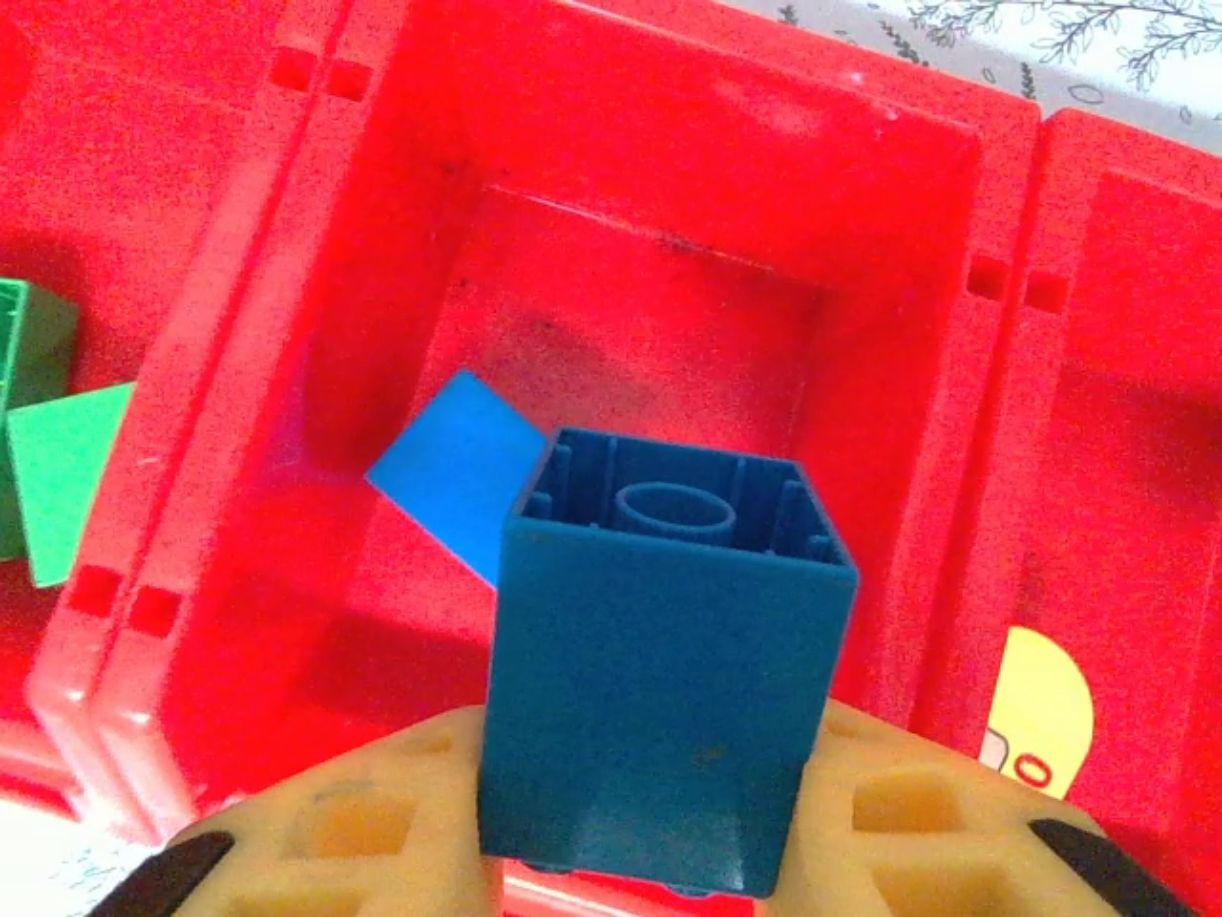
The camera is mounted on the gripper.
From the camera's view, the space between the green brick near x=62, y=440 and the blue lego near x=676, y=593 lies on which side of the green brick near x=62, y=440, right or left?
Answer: right
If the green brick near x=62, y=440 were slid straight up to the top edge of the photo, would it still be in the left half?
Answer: yes
